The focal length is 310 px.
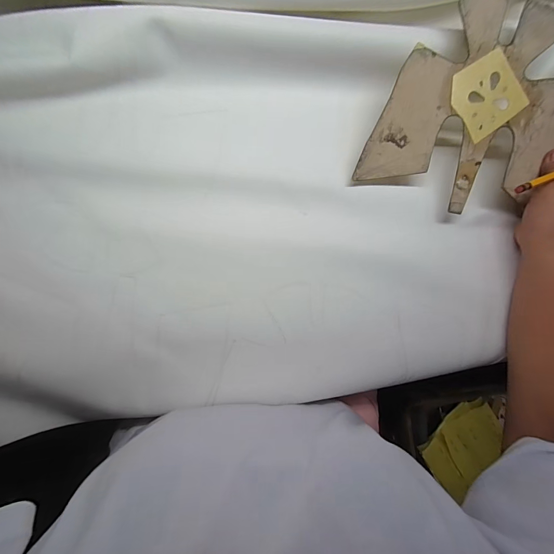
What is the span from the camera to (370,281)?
35.7cm

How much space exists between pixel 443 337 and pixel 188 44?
424mm

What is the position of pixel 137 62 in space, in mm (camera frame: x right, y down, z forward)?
(-143, -221, 318)

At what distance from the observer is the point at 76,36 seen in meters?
0.301

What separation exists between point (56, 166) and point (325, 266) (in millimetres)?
303

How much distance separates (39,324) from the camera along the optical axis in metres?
0.309

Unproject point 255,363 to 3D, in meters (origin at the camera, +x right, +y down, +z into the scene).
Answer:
(-0.023, 0.094, 0.338)

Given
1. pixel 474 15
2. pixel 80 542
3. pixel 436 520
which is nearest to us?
pixel 80 542

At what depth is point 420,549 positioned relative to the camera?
188mm

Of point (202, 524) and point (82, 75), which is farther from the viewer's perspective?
point (82, 75)

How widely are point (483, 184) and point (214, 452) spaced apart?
0.386 metres

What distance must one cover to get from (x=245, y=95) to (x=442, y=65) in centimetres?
20.8

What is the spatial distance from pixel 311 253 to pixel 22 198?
304 millimetres

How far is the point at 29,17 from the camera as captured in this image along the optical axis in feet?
1.006

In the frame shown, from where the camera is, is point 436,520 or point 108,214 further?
point 108,214

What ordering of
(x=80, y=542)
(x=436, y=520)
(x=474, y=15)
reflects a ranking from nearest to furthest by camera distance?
(x=80, y=542), (x=436, y=520), (x=474, y=15)

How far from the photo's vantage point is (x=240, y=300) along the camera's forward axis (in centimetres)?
33.6

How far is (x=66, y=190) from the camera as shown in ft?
1.059

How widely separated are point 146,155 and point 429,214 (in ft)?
1.091

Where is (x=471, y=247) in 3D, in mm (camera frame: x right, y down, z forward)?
(229, -35, 363)

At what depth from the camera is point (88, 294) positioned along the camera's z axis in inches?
12.61

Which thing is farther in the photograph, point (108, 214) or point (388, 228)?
point (388, 228)

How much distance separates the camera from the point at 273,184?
1.154ft
